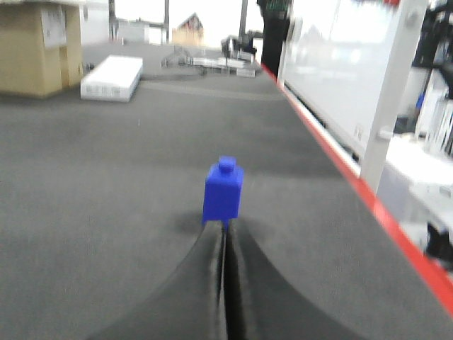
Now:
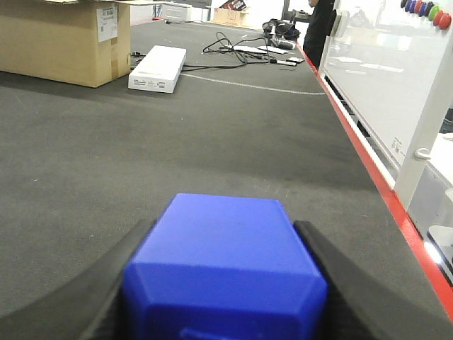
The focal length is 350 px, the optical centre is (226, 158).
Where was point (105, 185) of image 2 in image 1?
[48, 187]
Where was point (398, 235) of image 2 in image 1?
[370, 217]
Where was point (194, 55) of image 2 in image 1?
[152, 68]
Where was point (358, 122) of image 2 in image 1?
[319, 120]
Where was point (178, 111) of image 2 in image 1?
[134, 116]
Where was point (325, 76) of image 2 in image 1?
[285, 83]
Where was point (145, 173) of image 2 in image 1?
[96, 174]
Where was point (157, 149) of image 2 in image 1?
[110, 151]
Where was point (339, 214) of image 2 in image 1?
[308, 201]
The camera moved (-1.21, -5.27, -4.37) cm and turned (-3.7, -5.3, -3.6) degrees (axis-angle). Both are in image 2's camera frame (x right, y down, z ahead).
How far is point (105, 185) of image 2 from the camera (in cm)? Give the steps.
Same point in image 1: (48, 187)
Lens distortion: small
With the camera's turn undone = (48, 187) rotated by (3.7, 5.3, 3.6) degrees = (87, 154)
Shift in y = 154 - 185 = -31 px
Pixels from centre = 154 - 158 = -4 px
Depth = (focal length * move down - pixels from centre * move ahead) / shift = (350 * (-5.27) - (-4) * (-4.37)) / (-31) = (-1844.5 - 17.48) / (-31) = -1861.98 / (-31) = 60.1 cm
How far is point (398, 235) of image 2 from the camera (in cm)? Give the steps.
Same point in image 1: (370, 217)
Lens distortion: small
With the camera's turn undone = (370, 217) rotated by (3.7, 5.3, 3.6) degrees = (404, 206)
Shift in y = 206 - 235 = -29 px
Pixels from centre = 206 - 158 = 48 px
Depth = (focal length * move down - pixels from centre * move ahead) / shift = (350 * (-5.27) - 48 * (-4.37)) / (-29) = (-1844.5 - (-209.76)) / (-29) = -1634.74 / (-29) = 56.4 cm
